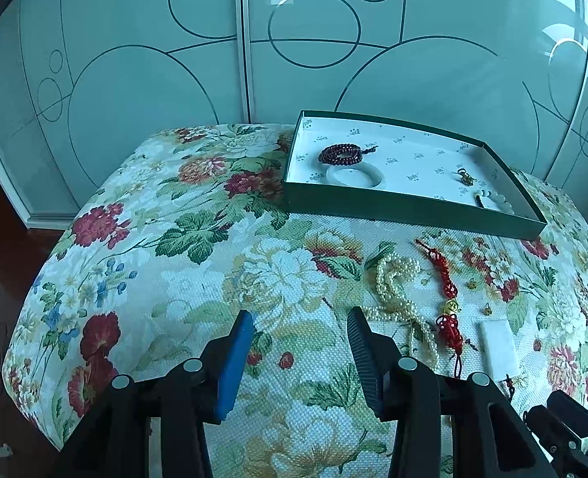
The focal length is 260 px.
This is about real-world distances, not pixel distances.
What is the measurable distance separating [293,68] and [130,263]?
391mm

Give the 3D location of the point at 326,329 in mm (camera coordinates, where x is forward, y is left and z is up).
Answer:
(170, -22, -64)

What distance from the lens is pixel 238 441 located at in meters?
0.116

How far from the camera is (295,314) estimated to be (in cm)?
17.8

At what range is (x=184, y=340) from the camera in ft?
0.533

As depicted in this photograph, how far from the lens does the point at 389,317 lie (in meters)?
0.167

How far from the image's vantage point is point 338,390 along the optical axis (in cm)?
14.0

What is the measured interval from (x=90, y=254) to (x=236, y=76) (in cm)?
37.8

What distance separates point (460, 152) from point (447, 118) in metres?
0.079

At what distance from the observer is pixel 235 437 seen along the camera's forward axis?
11.8cm

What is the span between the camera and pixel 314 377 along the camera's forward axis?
14.7 cm

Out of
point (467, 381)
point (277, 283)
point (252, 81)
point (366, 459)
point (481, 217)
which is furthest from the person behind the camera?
point (252, 81)

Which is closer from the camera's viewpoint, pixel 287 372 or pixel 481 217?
pixel 287 372

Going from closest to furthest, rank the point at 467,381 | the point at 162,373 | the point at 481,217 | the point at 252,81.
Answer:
the point at 467,381
the point at 162,373
the point at 481,217
the point at 252,81

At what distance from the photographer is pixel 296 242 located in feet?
0.742

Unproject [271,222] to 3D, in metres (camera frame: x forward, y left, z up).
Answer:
(0.243, 0.021, 0.015)

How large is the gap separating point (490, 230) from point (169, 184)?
0.395 metres

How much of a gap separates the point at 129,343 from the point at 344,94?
18.48 inches

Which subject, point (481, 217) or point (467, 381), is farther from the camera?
point (481, 217)

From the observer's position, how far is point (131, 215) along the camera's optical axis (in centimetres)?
25.9

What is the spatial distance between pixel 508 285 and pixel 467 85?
14.63 inches

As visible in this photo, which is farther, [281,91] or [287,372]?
[281,91]

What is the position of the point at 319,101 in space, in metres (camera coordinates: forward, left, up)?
(0.415, -0.044, 0.251)
